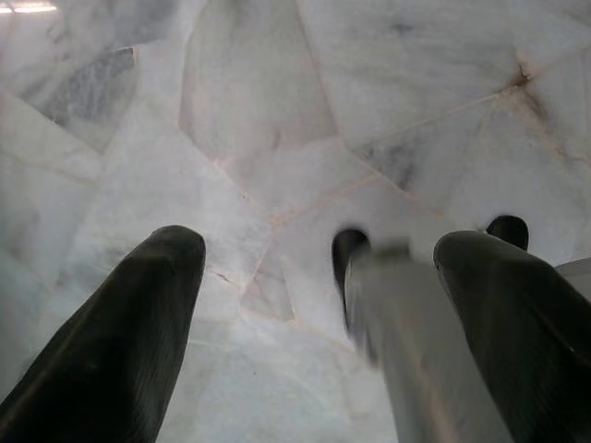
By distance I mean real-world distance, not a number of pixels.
(1) For the log: distance between point <134, 110> and point <359, 66>? Tell me briefly.
Solution: Estimated: 392 mm.
(2) How far is point <87, 197> away from point <544, 142>? Tell me briefly.
Solution: Close to 780 mm.
(3) Estimate depth: point <359, 66>. Tell me briefly.
Solution: Its depth is about 622 mm.
(4) Report the point-to-point distance between point <224, 385> and point <42, 76>. Tell me briefly.
Solution: Straight line: 634 mm.
(5) Depth estimate for point <134, 110>, please. Tell me briefly.
Solution: 647 mm or so.
